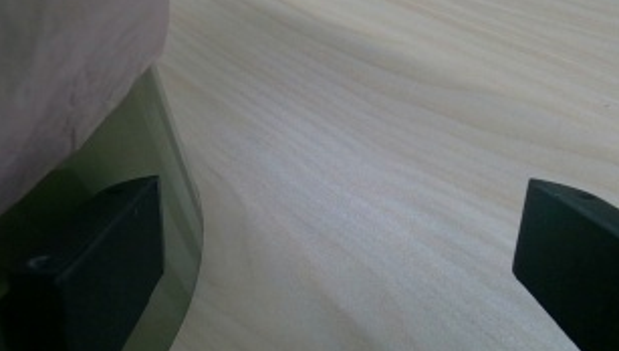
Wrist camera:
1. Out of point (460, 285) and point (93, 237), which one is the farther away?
For point (460, 285) versus point (93, 237), the deeper object is point (460, 285).
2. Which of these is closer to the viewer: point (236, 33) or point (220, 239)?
Depth-wise, of point (236, 33) and point (220, 239), the nearer is point (220, 239).
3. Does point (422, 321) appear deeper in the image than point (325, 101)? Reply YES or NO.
NO
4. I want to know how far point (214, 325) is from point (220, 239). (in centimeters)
The direct distance between point (214, 325) and point (220, 239) works out to 3 centimeters.
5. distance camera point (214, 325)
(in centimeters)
The estimated depth of point (214, 325) from the camera is 15 centimeters.
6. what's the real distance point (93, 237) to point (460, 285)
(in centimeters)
From point (93, 237) to point (460, 285) it is 12 centimeters.
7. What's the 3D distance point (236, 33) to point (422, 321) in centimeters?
Point (422, 321) lies at a distance from point (236, 33) of about 18 centimeters.
